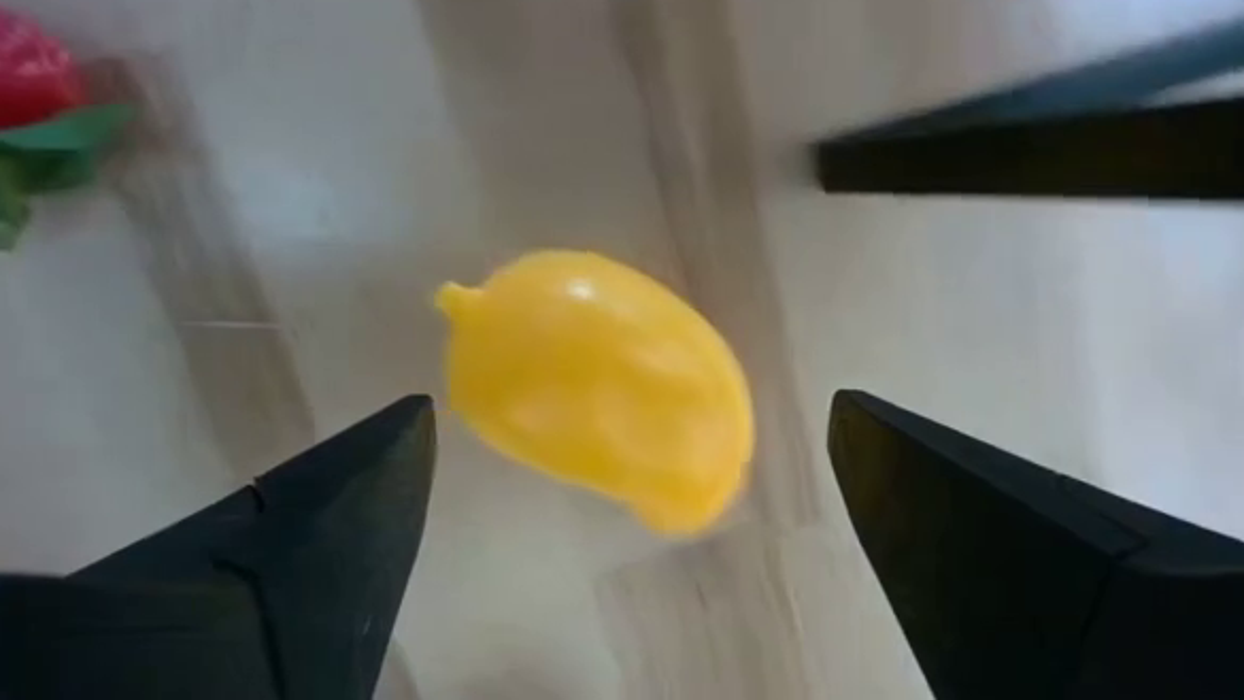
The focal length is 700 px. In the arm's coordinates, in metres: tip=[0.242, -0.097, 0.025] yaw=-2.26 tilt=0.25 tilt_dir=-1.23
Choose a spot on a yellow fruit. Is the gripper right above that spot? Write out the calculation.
Yellow fruit: pixel (598, 413)
Going straight down, the gripper lands at: (637, 415)
Offset right in the image ~ -0.006 m
Offset up in the image ~ 0.001 m
Image right, in the arm's axes = (cos(yaw), sin(yaw)) = (cos(-2.26), sin(-2.26)) = (-0.636, -0.772)
Image up, in the arm's axes = (-sin(yaw), cos(yaw)) = (0.772, -0.636)
Move = offset right * image right + offset up * image up = -0.006 * (-0.636, -0.772) + 0.001 * (0.772, -0.636) = (0.005, 0.004) m
Target = tip + move = (0.242, -0.097) + (0.005, 0.004) = (0.247, -0.093) m
Distance to move = sqrt(0.005**2 + 0.004**2) = 0.006 m
Lined up (within 0.02 m)? 0.006 < 0.02, so yes
